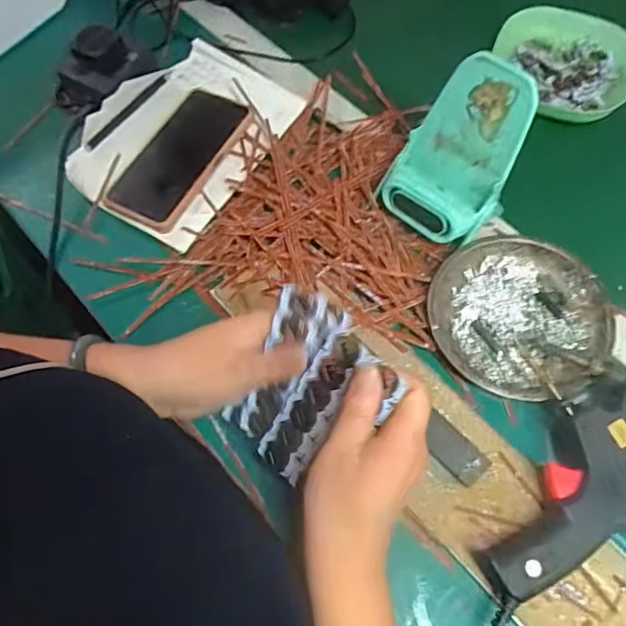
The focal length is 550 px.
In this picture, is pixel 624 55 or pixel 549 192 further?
pixel 549 192

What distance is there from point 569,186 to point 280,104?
0.499 meters

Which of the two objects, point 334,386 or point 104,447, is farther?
point 334,386

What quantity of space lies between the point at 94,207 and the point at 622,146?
70.7 centimetres

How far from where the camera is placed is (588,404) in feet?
1.323

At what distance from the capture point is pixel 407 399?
0.326 metres

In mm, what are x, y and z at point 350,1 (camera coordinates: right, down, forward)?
(43, -366, 657)

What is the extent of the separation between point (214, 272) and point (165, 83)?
0.809 feet

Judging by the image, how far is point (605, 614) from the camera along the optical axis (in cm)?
36.6

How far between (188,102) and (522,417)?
45.5 centimetres

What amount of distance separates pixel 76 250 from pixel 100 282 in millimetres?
45

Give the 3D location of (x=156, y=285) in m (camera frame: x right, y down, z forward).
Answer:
(-0.143, -0.025, 0.497)

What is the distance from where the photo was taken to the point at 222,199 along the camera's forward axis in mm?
529

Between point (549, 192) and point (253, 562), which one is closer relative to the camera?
point (253, 562)

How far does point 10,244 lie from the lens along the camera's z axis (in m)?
1.072

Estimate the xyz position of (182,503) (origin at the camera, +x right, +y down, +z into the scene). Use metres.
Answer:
(-0.081, 0.119, 0.334)

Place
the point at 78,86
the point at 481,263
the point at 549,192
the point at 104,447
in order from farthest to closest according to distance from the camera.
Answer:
the point at 549,192 → the point at 78,86 → the point at 481,263 → the point at 104,447

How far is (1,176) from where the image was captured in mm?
569

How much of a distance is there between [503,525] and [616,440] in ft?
0.328

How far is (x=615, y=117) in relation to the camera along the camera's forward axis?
767 mm

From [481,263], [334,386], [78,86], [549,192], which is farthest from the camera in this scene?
[549,192]

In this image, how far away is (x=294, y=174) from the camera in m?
0.534

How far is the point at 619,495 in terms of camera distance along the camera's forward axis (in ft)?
1.221
